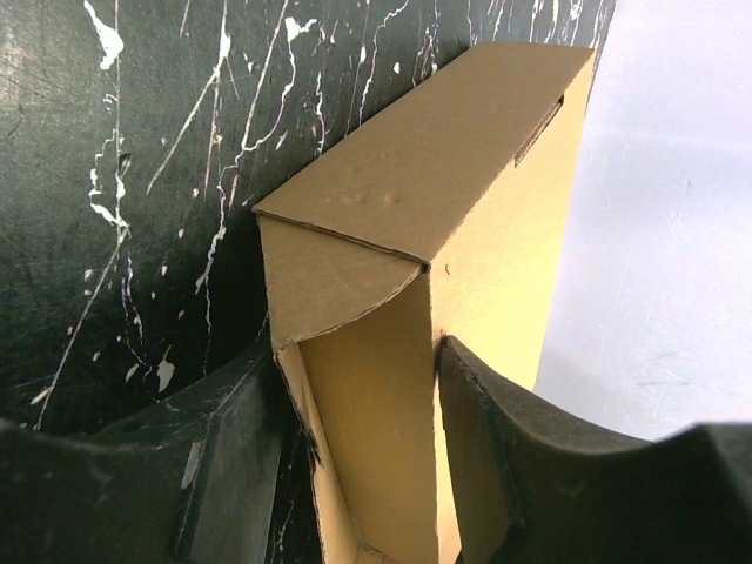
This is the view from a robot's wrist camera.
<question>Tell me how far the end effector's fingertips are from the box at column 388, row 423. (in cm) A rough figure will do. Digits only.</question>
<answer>3</answer>
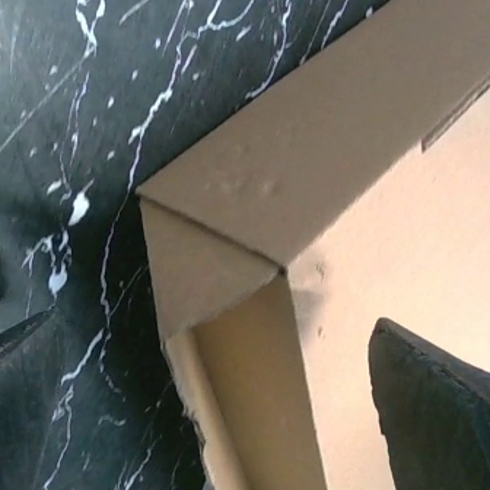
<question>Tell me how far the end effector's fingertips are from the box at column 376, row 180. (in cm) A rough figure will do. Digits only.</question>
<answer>6</answer>
